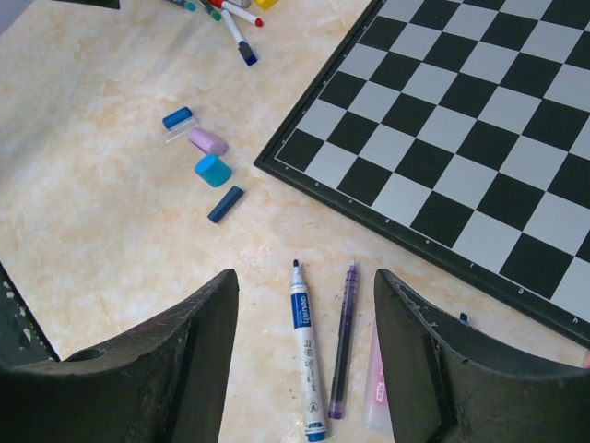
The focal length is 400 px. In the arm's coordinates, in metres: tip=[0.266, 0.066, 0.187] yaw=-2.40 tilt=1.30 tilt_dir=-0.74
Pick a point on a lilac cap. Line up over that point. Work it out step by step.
Lilac cap: pixel (204, 138)
Going straight down, the gripper lands at: (373, 339)
Error right in the picture ≈ -0.161 m
Error up in the picture ≈ 0.203 m
Picture right, in the arm's axes = (cos(yaw), sin(yaw)) = (cos(-2.40), sin(-2.40)) = (-0.737, -0.675)
Picture up, in the arm's axes = (-sin(yaw), cos(yaw)) = (0.675, -0.737)
Move = error right · picture right + error up · picture up = -0.161 · (-0.737, -0.675) + 0.203 · (0.675, -0.737) = (0.256, -0.041) m
Goal = tip + move = (0.266, 0.066) + (0.256, -0.041) = (0.522, 0.025) m
Distance to move = √(0.256² + (-0.041)²) = 0.259 m
Lined up to begin with (within 0.02 m)? 0.259 ≥ 0.02, so no
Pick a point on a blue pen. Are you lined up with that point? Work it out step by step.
Blue pen: pixel (299, 297)
Going straight down, the gripper lands at: (373, 339)
Error right in the picture ≈ -0.059 m
Error up in the picture ≈ 0.035 m
Picture right, in the arm's axes = (cos(yaw), sin(yaw)) = (cos(-2.40), sin(-2.40)) = (-0.737, -0.675)
Picture up, in the arm's axes = (-sin(yaw), cos(yaw)) = (0.675, -0.737)
Move = error right · picture right + error up · picture up = -0.059 · (-0.737, -0.675) + 0.035 · (0.675, -0.737) = (0.067, 0.014) m
Goal = tip + move = (0.266, 0.066) + (0.067, 0.014) = (0.333, 0.080) m
Distance to move = √(0.067² + 0.014²) = 0.068 m
Lined up (within 0.02 m)? 0.068 ≥ 0.02, so no
